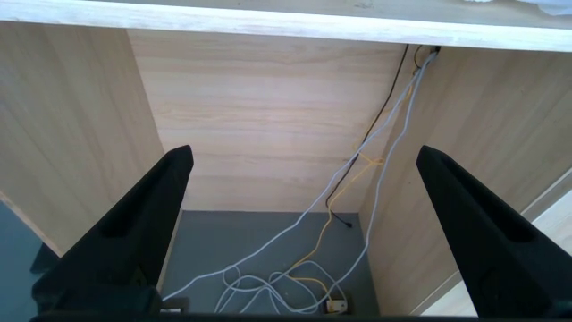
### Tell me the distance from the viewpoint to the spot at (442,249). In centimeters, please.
about 68.1 cm

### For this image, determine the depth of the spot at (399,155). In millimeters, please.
about 885 mm

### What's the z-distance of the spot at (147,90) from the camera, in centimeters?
about 80.5 cm

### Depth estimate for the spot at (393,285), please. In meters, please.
about 0.913 m

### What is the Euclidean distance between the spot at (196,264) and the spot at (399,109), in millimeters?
about 857 mm

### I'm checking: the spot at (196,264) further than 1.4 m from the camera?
no

